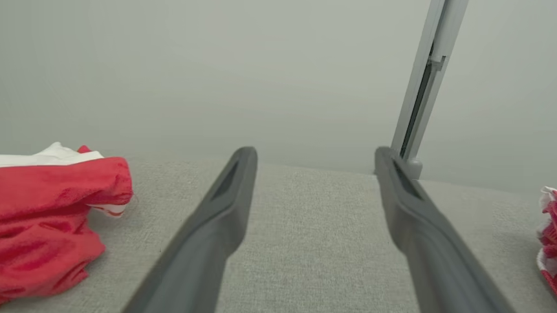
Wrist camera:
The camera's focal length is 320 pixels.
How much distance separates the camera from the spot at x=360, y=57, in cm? 65.5
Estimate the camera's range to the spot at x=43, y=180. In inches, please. 10.5
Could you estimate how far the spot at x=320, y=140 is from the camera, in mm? 754
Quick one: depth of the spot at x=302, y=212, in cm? 34.6
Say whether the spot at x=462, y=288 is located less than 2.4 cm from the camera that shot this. No.
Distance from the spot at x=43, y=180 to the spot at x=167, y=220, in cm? 10.3
